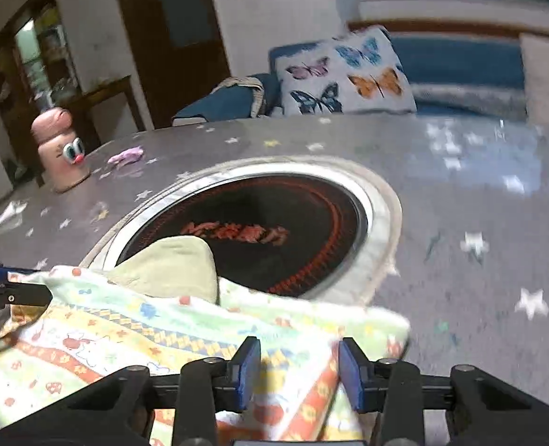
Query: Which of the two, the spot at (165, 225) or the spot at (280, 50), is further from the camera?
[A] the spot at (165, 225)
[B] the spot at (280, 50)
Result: [B]
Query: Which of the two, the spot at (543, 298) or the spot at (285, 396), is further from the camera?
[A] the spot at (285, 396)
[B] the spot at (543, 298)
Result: [B]
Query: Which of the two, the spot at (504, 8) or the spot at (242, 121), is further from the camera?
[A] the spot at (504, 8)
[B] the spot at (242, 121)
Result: [A]
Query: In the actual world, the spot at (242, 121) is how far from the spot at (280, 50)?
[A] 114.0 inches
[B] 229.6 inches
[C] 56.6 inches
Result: [C]
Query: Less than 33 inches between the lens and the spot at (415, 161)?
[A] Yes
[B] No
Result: [A]
